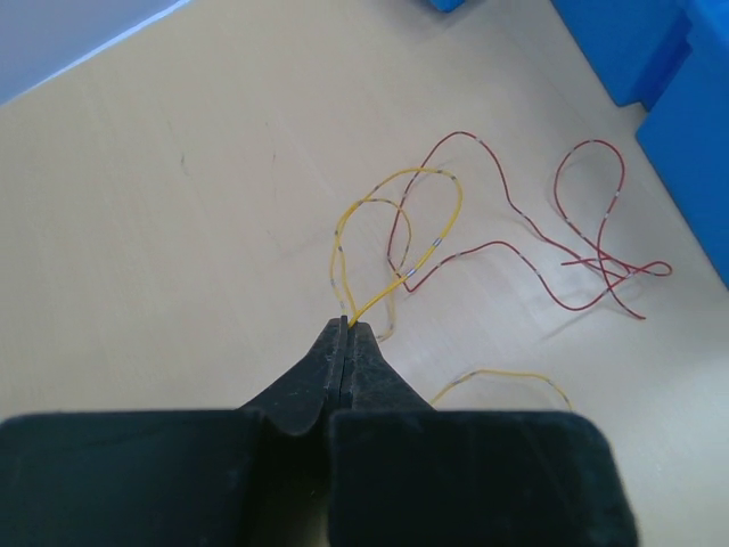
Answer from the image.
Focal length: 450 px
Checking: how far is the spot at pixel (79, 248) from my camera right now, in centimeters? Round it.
36 centimeters.
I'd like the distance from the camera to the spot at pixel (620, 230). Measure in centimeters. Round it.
30 centimeters.
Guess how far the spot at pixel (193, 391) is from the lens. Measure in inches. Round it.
12 inches.
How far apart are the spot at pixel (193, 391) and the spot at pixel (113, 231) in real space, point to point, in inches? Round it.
6 inches.
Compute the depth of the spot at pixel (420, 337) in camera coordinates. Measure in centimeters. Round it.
30 centimeters.
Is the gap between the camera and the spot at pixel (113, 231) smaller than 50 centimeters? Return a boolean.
True
